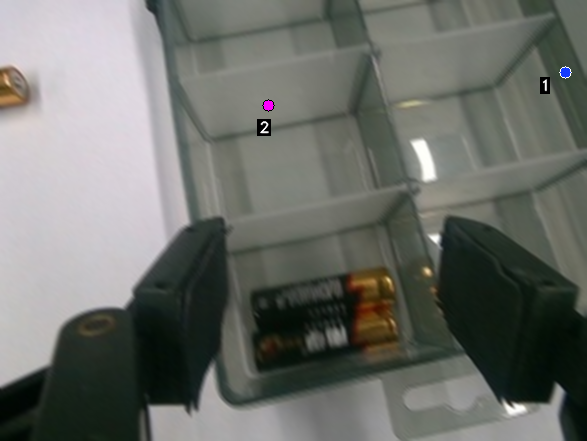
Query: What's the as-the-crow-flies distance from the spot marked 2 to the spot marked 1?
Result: roughly 102 mm
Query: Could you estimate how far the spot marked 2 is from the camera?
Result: About 149 mm from the camera.
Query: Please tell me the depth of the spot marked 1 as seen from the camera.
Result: It's roughly 131 mm from the lens.
